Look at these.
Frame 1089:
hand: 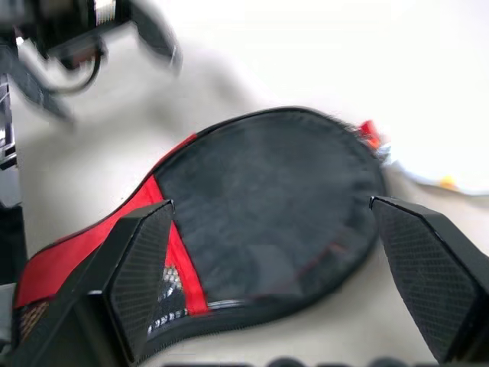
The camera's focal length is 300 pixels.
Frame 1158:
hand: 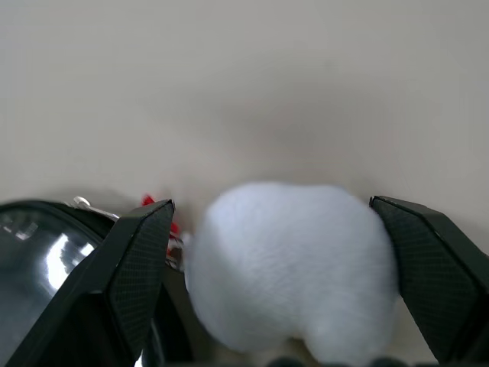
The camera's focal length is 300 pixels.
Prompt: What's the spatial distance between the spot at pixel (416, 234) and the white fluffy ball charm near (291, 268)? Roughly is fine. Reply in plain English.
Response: Best guess: 0.03 metres.

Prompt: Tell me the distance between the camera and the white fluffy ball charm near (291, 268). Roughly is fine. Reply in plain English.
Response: Roughly 0.08 metres from the viewpoint.

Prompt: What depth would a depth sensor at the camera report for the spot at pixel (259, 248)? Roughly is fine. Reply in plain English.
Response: It's about 0.08 metres away.

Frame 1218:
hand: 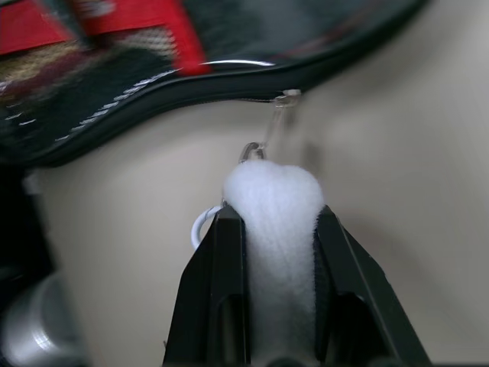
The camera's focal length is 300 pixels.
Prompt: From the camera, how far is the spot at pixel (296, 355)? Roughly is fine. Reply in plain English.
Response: 0.07 metres, roughly.

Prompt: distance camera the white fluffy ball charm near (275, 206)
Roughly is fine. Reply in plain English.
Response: Close to 0.07 metres.

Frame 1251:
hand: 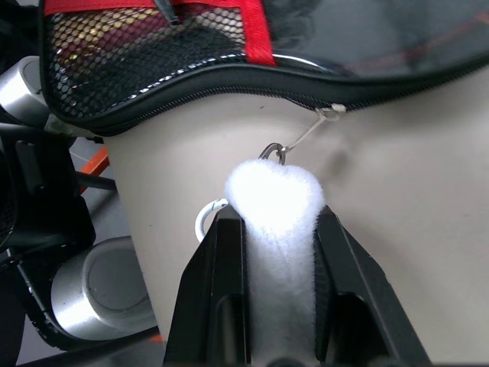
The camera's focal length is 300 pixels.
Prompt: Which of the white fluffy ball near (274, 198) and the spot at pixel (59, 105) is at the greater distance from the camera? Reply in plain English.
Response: The spot at pixel (59, 105), it's more distant.

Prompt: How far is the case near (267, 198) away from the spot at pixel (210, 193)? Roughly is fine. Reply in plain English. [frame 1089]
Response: Roughly 0.05 metres.

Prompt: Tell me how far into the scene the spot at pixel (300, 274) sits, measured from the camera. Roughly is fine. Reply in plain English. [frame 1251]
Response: That's 0.07 metres.

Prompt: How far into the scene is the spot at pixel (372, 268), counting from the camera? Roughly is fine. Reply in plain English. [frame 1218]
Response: Approximately 0.06 metres.

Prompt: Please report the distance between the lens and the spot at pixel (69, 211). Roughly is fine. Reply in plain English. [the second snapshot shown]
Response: Roughly 0.11 metres from the viewpoint.

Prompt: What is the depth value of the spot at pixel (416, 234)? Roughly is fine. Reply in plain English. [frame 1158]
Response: The spot at pixel (416, 234) sits about 0.07 metres away.

